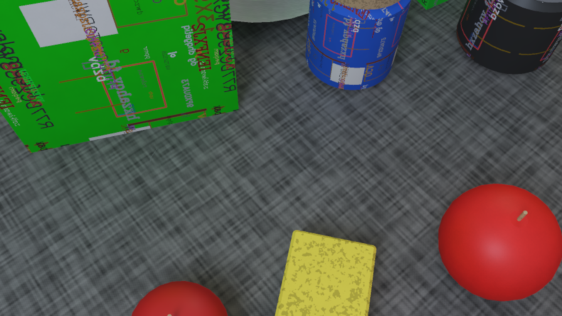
The surface at (75, 120) is how far from the camera in cm? Return JSON.
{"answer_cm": 42.4}

Roughly how far is the surface at (197, 97) from the surface at (358, 270) in the actual scene in cm? Return JSON.
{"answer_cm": 18.9}

How far is the surface at (34, 89) away from the surface at (75, 120) in cm? Return JSON.
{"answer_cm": 4.6}

How far does the camera sit from the surface at (197, 97) in cm? Return JSON.
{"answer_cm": 44.0}

depth from camera for the surface at (222, 276)
Use cm. Return JSON.
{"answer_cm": 39.4}

Where along the depth axis is the surface at (530, 283), counting from the camera in cm? Return JSON.
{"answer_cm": 34.0}

